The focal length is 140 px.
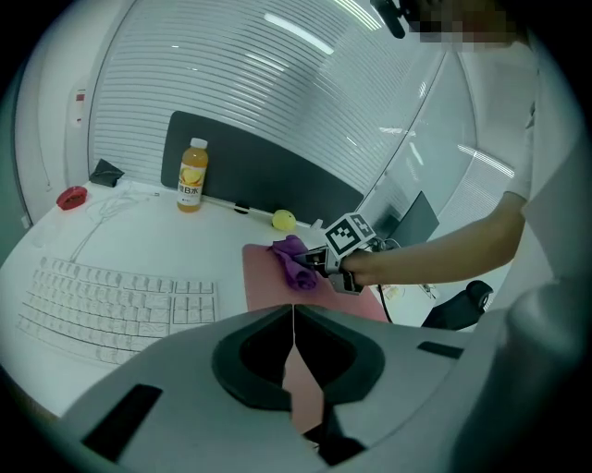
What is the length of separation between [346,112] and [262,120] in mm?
304

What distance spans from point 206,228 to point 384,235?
0.983 meters

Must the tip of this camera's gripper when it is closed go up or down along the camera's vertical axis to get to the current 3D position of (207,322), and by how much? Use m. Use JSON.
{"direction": "down", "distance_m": 0.064}

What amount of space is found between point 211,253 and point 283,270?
177 millimetres

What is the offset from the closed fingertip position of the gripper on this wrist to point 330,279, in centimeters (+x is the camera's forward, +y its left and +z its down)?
(18.9, -7.6, 4.0)

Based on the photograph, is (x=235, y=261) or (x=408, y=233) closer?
(x=235, y=261)

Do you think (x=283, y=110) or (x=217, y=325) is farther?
(x=283, y=110)

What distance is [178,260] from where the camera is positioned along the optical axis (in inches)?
8.89

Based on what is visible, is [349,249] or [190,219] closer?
[349,249]

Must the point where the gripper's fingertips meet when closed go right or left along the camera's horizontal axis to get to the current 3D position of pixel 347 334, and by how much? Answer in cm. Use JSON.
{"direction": "right", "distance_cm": 2.0}

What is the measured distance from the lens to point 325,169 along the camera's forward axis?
0.478 m

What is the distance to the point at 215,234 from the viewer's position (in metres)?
0.332

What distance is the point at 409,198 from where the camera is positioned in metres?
0.787

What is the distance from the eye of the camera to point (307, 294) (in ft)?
1.057

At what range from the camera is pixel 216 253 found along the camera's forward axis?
29.1 centimetres

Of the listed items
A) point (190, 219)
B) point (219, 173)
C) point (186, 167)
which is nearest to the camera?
point (186, 167)

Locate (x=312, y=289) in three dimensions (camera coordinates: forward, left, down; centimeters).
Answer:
(34.0, -4.8, 13.2)

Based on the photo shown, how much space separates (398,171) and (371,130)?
0.313 meters

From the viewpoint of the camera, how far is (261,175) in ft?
1.413

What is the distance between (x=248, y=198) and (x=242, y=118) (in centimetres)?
25.8

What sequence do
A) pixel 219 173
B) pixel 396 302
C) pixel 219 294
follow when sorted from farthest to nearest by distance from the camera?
pixel 396 302 → pixel 219 173 → pixel 219 294

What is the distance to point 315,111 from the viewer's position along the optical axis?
1.197 ft

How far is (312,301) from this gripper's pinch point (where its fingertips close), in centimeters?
22.3

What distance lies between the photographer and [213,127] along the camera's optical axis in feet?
0.967

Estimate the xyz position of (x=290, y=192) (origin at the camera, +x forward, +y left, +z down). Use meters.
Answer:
(0.502, 0.008, -0.168)

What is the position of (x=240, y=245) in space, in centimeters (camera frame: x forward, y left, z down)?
(34.8, 13.5, 2.0)

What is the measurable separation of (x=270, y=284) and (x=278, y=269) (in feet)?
0.179
